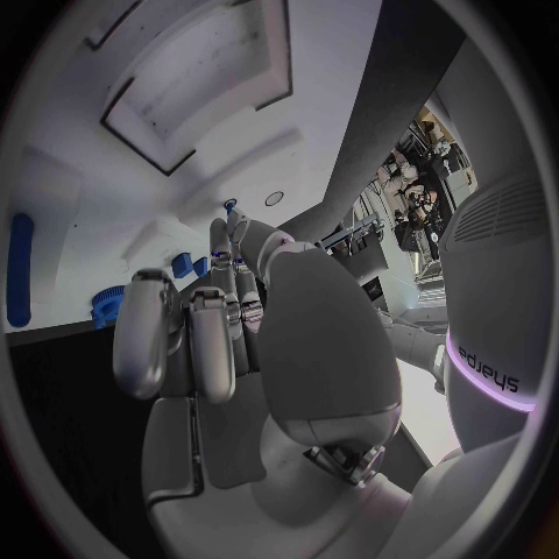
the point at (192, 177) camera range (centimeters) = 9
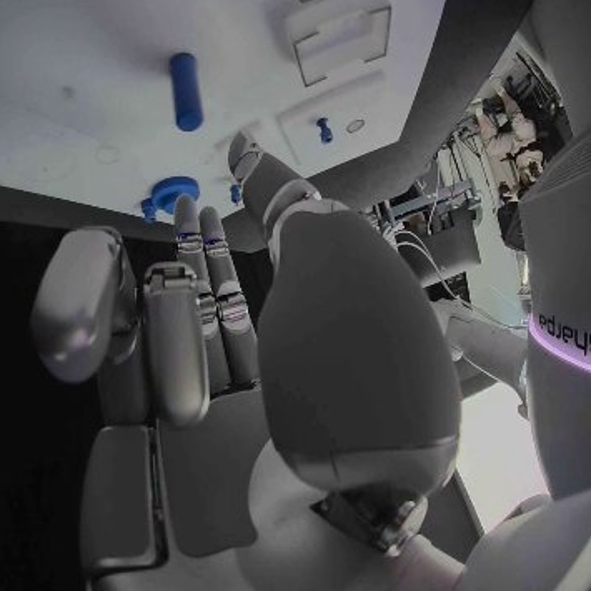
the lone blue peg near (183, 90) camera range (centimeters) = 9
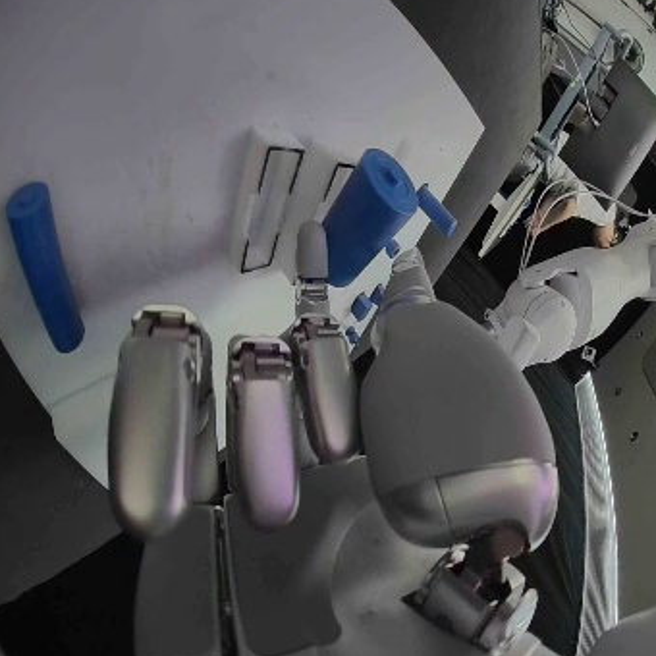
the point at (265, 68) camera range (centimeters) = 8
